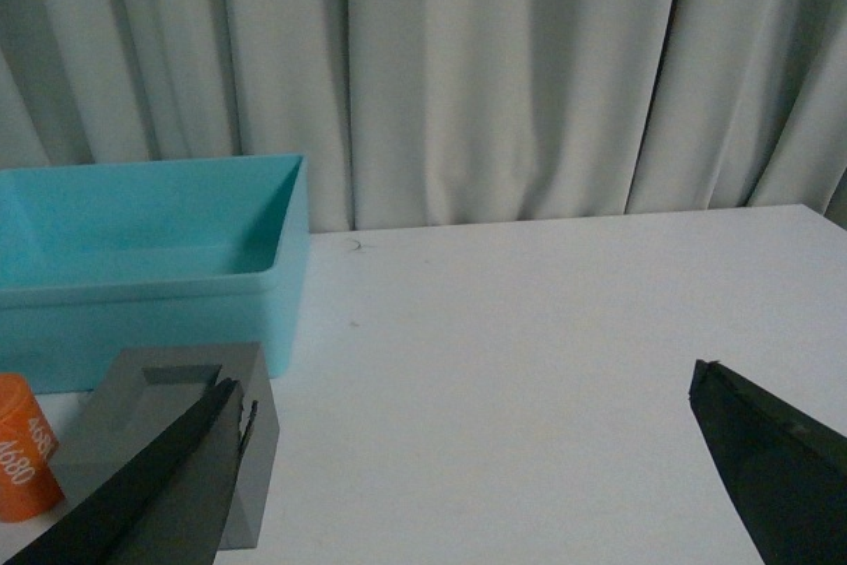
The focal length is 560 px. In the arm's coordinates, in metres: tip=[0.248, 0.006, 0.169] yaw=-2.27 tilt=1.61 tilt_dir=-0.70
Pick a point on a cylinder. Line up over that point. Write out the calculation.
Cylinder: at (3, 445)
Where the gripper would land: below the image
Gap right in the image ≈ -0.235 m
Gap up in the image ≈ 0.144 m
Image right, in the arm's axes = (cos(yaw), sin(yaw)) = (cos(-2.27), sin(-2.27)) = (-0.644, -0.765)
Image up, in the arm's axes = (-sin(yaw), cos(yaw)) = (0.765, -0.644)
Move = gap right × image right + gap up × image up = -0.235 × (-0.644, -0.765) + 0.144 × (0.765, -0.644) = (0.262, 0.087) m
Goal = tip + move = (0.248, 0.006) + (0.262, 0.087) = (0.510, 0.093) m
Distance to move = √(0.262² + 0.087²) = 0.276 m
Lined up before the move (within 0.02 m)? 0.276 ≥ 0.02, so no
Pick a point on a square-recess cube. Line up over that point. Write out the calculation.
Square-recess cube: at (125, 424)
Where the gripper would land: below the image
Gap right in the image ≈ -0.165 m
Gap up in the image ≈ 0.148 m
Image right, in the arm's axes = (cos(yaw), sin(yaw)) = (cos(-2.27), sin(-2.27)) = (-0.644, -0.765)
Image up, in the arm's axes = (-sin(yaw), cos(yaw)) = (0.765, -0.644)
Move = gap right × image right + gap up × image up = -0.165 × (-0.644, -0.765) + 0.148 × (0.765, -0.644) = (0.219, 0.031) m
Goal = tip + move = (0.248, 0.006) + (0.219, 0.031) = (0.467, 0.037) m
Distance to move = √(0.219² + 0.031²) = 0.221 m
Lined up before the move (within 0.02 m)? 0.221 ≥ 0.02, so no
